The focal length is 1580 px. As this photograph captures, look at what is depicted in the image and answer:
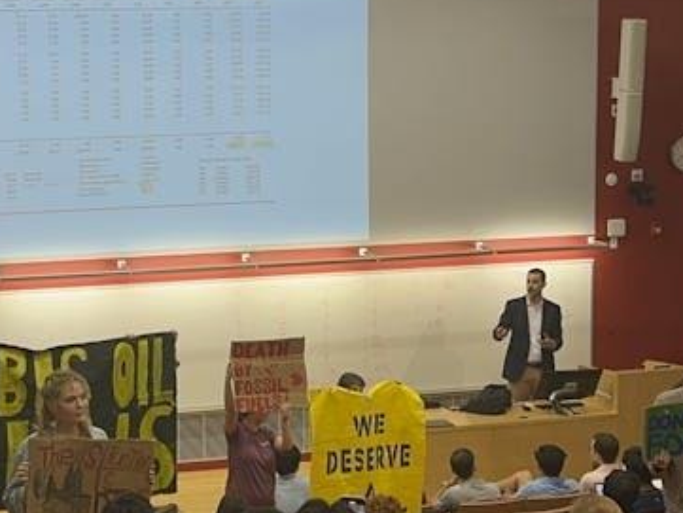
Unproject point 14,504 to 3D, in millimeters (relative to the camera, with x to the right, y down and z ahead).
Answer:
(-1412, 1069, 6784)

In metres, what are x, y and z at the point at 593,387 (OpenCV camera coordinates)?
(1.84, 0.96, 11.84)

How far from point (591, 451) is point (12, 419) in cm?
510

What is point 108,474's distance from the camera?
6.14 m

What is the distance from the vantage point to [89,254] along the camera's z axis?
476 inches

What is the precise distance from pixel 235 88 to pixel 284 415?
483 centimetres

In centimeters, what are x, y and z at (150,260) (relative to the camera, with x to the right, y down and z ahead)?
(-149, 3, 1227)

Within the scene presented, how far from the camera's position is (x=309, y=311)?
12.8 meters

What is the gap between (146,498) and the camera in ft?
20.0

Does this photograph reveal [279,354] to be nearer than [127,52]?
Yes

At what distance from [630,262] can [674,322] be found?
733mm

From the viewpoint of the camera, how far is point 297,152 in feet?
41.6

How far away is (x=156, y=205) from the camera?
12282 millimetres

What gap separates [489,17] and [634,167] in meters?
1.95

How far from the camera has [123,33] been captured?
474 inches

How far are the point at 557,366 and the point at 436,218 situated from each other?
1641 millimetres

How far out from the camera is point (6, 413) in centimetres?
732

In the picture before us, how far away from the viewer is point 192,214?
1241cm

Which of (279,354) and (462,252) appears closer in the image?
(279,354)

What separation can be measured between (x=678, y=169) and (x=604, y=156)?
83cm

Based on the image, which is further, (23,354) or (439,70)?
(439,70)
